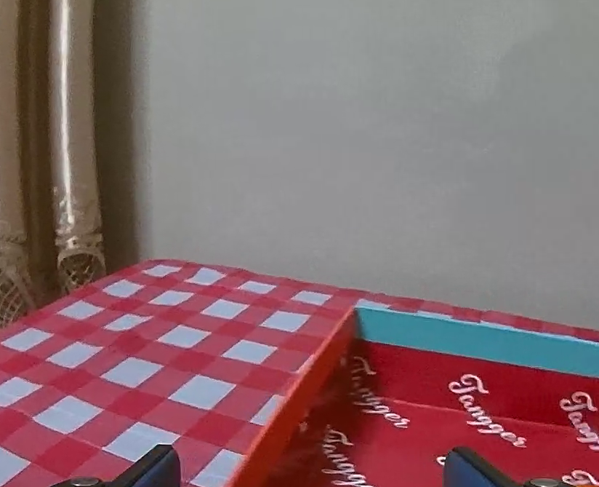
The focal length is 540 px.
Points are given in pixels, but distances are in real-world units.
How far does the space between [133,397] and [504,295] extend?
369 millimetres

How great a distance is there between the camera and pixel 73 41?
56.2 centimetres

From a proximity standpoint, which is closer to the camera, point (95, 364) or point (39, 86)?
point (95, 364)

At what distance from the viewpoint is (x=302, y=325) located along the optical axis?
43.4cm

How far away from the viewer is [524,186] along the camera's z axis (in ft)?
1.60

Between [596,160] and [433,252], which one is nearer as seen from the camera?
[596,160]

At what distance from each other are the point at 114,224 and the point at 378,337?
46.7 centimetres

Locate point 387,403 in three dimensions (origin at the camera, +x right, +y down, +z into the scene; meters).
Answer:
(0.053, 0.095, 0.314)

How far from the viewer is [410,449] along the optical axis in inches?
10.65

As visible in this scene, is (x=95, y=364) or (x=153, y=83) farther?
(x=153, y=83)

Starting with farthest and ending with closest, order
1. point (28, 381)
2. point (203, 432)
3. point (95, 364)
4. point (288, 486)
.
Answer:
point (95, 364) > point (28, 381) > point (203, 432) > point (288, 486)

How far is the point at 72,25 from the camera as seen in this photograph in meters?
0.56

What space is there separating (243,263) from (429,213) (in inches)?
8.69

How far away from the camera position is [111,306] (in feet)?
1.52

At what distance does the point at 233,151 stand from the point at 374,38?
198 mm

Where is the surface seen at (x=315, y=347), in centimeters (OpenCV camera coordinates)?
(1.2, 7.6, 39.7)

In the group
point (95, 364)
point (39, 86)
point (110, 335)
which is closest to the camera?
point (95, 364)

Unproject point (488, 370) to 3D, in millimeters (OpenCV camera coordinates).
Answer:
(110, 72, 298)

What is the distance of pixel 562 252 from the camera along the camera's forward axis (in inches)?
19.12

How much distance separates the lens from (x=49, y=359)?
0.36 meters

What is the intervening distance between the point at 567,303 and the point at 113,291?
0.44 metres

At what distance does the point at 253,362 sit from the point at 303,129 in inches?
11.09

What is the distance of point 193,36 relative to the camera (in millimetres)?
590
